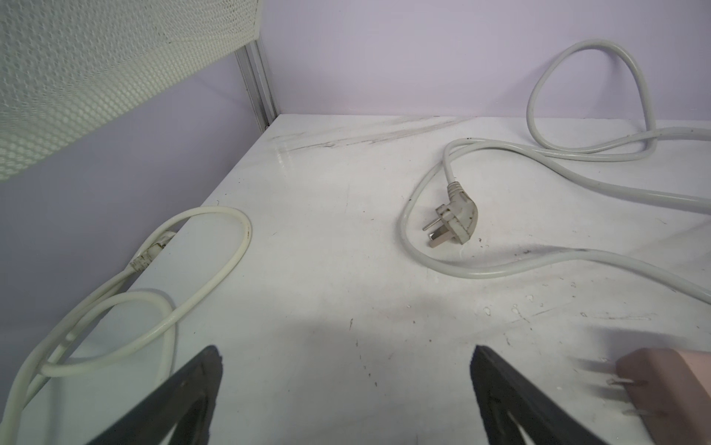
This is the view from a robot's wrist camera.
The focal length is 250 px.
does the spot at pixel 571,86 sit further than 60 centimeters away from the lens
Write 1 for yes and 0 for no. 0
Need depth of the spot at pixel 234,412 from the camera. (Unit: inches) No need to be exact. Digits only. 6
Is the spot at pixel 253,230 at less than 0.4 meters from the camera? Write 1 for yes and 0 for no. 1
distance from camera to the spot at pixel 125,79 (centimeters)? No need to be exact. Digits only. 14
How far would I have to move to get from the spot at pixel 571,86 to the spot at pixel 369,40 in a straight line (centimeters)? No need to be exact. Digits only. 28
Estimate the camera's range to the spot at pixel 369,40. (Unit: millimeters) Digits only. 361
